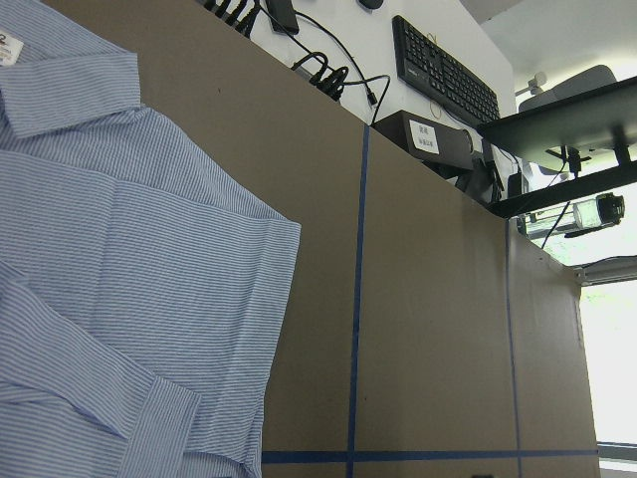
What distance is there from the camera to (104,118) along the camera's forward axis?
349 millimetres

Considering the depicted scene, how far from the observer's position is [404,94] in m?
0.92

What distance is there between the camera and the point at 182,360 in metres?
0.36

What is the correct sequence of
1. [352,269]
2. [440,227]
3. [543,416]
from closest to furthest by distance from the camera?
[352,269] → [440,227] → [543,416]

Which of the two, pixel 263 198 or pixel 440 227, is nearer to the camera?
pixel 263 198

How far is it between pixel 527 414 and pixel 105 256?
729 millimetres

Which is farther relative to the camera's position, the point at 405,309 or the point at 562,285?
the point at 562,285

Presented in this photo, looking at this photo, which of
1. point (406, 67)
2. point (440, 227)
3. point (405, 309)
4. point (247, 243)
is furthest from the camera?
point (406, 67)

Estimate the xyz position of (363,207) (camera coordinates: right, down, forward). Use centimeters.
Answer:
(5.5, -4.2, 57.2)

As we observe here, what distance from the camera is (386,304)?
1.852 feet

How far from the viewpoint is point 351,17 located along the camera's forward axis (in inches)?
33.21

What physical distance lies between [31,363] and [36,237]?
81mm

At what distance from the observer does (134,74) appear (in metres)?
0.37

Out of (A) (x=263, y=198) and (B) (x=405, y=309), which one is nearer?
(A) (x=263, y=198)

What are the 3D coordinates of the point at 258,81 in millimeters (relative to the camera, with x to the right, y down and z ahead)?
(-64, -168, 485)

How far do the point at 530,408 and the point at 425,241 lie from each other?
1.245ft

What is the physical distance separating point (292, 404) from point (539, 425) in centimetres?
58.1

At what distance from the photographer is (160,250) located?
365 mm

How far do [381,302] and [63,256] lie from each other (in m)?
0.35

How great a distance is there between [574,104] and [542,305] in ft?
1.37

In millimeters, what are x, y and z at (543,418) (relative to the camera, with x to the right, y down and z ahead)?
(401, 316, 824)

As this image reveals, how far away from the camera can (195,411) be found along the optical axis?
1.158 ft

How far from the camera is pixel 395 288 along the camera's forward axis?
0.58 m
